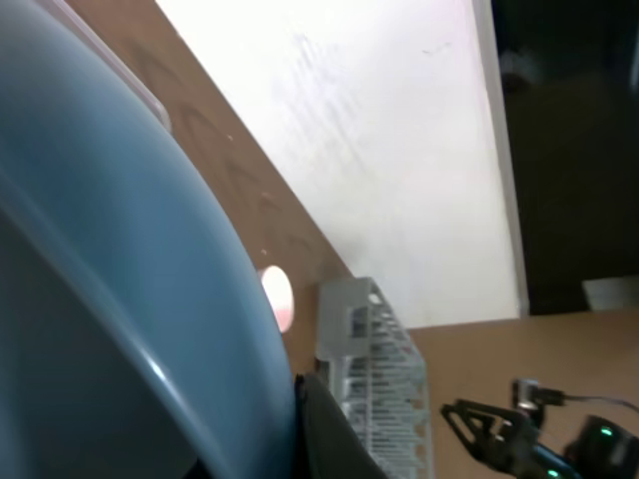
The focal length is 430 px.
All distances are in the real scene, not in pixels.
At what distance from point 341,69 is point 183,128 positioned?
23.4cm

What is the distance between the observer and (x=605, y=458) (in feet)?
1.855

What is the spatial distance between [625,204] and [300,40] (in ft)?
2.232

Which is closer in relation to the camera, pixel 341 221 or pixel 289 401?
pixel 289 401

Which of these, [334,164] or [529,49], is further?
[334,164]

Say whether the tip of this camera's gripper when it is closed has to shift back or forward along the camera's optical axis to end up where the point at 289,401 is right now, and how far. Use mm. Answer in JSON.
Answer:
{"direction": "back", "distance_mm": 21}

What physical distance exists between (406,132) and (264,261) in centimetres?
30.3

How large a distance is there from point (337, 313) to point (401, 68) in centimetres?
43.8

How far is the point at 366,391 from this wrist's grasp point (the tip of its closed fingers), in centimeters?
67.0

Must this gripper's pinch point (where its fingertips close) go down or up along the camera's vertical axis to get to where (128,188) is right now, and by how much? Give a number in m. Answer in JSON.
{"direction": "up", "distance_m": 0.041}

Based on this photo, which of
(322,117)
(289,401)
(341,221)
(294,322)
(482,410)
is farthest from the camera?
(341,221)

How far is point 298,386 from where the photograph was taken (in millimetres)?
85

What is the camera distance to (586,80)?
62.3 centimetres

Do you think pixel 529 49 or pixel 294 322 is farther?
pixel 294 322

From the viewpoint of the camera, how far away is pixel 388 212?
86.7 centimetres

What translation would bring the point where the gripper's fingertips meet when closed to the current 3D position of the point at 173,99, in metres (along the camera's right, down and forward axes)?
(-0.175, -0.210, 0.434)

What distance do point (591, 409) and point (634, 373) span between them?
0.424 ft

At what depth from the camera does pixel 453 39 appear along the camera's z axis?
568 millimetres

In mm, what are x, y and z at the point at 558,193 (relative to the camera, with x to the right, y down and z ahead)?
(434, -84, 821)

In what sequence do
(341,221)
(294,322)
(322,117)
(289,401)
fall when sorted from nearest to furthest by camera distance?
1. (289,401)
2. (322,117)
3. (294,322)
4. (341,221)

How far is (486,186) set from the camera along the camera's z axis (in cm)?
80.0

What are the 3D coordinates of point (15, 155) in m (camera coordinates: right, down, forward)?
(-0.034, -0.010, 0.046)

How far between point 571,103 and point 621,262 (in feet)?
1.724

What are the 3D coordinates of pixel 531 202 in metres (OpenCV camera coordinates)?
(0.396, -0.069, 0.843)

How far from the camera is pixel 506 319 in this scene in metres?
1.241

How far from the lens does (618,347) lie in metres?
1.098

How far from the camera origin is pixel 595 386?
1070mm
